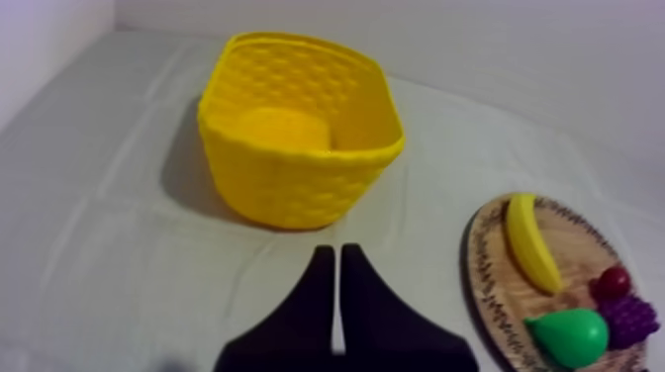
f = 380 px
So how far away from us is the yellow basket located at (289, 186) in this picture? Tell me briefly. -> In camera coordinates, the yellow basket located at (289, 186) has a depth of 33.5 cm.
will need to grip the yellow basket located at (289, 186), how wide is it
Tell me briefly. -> Measured across, the yellow basket located at (289, 186) comes to 18.0 cm.
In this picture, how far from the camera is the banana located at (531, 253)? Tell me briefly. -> The estimated depth of the banana located at (531, 253) from the camera is 41.0 cm.
